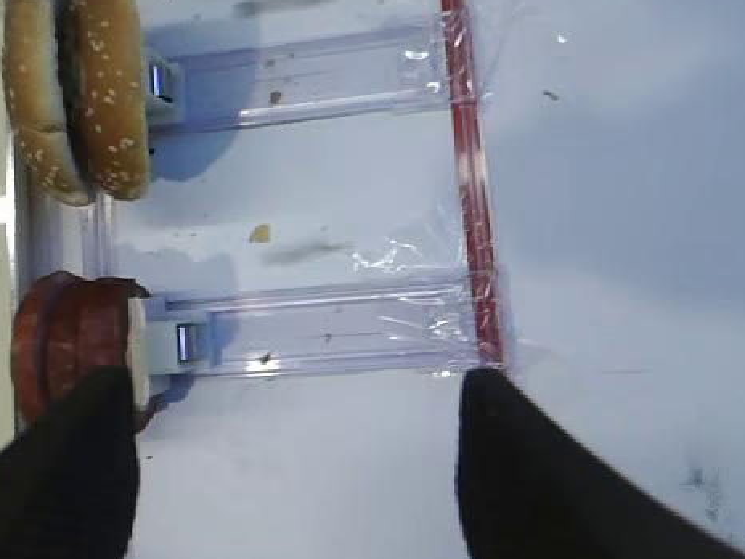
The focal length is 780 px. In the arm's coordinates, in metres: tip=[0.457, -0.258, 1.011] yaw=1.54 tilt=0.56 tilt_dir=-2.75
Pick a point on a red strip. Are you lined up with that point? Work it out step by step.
Red strip: pixel (477, 272)
Going straight down, the gripper lands at: (420, 357)
Gap right in the picture: about 0.023 m
Gap up in the picture: about 0.034 m
Picture right, in the arm's axes = (cos(yaw), sin(yaw)) = (cos(1.54), sin(1.54)) = (0.031, 1.000)
Picture up, in the arm's axes = (-sin(yaw), cos(yaw)) = (-1.000, 0.031)
Move = gap right * picture right + gap up * picture up = 0.023 * (0.031, 1.000) + 0.034 * (-1.000, 0.031) = (-0.033, 0.024) m
Goal = tip + move = (0.457, -0.258) + (-0.033, 0.024) = (0.424, -0.234) m
Length of the move = sqrt((-0.033)^2 + 0.024^2) = 0.041 m
Lined up (within 0.02 m)? 0.041 >= 0.02, so no
